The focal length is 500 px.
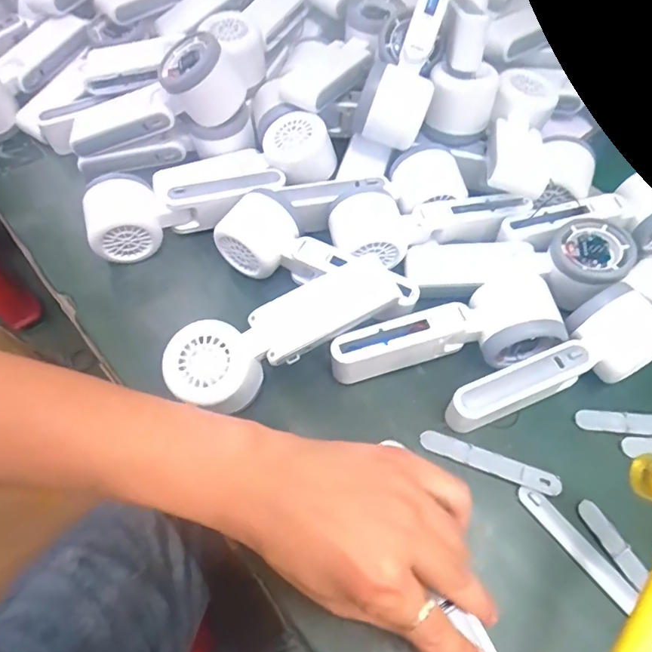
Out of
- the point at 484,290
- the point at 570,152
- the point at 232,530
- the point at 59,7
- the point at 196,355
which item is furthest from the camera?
the point at 59,7

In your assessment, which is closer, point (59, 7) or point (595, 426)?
point (595, 426)

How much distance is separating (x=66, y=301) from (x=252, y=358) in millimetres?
183

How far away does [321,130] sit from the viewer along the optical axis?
42.6 centimetres

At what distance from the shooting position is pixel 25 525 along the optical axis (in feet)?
1.747

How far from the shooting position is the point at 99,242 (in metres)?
0.392

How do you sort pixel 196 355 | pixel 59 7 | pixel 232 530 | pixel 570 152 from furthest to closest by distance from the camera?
pixel 59 7
pixel 570 152
pixel 196 355
pixel 232 530

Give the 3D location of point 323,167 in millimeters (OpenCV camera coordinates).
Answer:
(-2, -138, 436)

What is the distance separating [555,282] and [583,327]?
1.74 inches

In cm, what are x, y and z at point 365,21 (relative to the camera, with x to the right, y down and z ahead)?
(3.8, -29.2, 48.2)

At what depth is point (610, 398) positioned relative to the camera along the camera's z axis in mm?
375

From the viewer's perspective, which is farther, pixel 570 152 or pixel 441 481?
pixel 570 152

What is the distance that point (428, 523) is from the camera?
9.38 inches

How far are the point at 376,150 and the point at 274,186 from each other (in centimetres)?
10.6

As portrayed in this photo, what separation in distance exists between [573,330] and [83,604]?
1.484 feet

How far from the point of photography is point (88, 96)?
1.471 feet

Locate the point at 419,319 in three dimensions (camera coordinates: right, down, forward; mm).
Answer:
(67, -5, 359)

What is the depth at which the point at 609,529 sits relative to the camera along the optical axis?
32.5 centimetres

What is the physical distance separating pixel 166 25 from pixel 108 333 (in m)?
0.335

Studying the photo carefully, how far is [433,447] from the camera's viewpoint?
0.351 m

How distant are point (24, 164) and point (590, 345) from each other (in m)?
0.516

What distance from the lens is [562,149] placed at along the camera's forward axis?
1.389ft

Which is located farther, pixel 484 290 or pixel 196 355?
pixel 484 290
